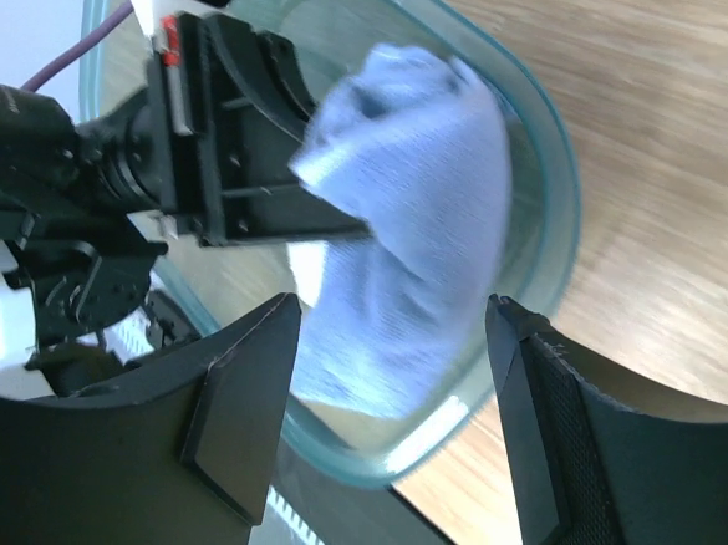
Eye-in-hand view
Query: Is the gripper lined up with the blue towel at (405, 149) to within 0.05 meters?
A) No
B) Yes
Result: B) Yes
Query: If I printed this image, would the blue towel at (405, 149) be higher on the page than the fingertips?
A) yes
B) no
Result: A) yes
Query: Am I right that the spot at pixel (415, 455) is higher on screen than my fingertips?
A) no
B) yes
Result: A) no
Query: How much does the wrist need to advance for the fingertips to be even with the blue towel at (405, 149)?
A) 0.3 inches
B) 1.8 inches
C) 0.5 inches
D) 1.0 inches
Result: B) 1.8 inches
